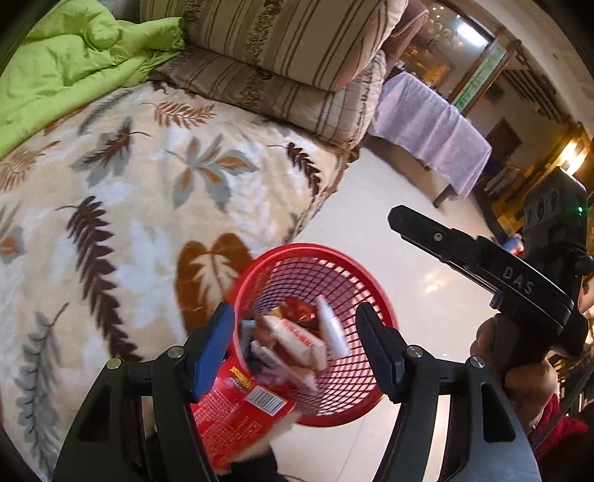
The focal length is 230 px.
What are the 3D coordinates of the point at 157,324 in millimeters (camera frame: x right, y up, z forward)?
(-125, -70, 169)

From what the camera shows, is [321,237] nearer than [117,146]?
No

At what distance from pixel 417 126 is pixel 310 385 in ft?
5.854

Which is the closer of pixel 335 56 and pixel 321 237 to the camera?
pixel 335 56

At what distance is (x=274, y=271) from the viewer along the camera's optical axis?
27.4 centimetres

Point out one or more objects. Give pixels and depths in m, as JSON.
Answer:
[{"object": "red packet", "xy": [238, 408], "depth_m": 0.138}, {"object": "cream blanket", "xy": [149, 208], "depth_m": 0.222}]

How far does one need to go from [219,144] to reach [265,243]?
0.197 metres

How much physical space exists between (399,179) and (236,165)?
1670 millimetres

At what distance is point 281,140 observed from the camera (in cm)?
40.4

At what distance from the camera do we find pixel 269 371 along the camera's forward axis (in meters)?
0.260

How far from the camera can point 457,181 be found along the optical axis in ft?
4.847

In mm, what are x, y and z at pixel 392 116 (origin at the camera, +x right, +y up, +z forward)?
(731, 984, 1402)

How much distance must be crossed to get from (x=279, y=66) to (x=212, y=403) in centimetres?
57.5

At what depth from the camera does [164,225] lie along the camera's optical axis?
22.0 centimetres

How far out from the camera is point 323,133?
0.445m

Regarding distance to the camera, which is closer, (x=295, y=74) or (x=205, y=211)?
(x=205, y=211)

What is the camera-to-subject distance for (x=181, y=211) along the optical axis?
239mm

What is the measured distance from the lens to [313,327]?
315 mm
